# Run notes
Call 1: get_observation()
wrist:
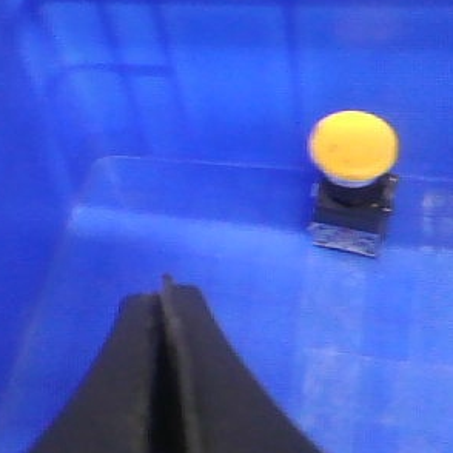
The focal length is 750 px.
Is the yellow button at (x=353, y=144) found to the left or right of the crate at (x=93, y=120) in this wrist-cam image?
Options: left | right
right
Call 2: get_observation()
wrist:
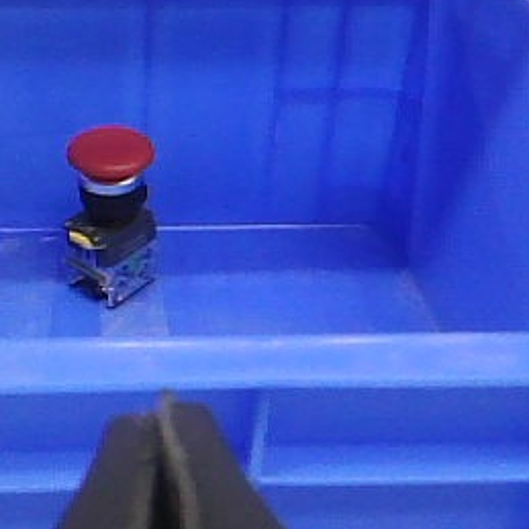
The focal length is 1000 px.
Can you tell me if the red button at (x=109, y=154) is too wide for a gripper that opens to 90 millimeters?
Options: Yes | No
No
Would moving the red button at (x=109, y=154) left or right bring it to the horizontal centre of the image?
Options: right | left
right
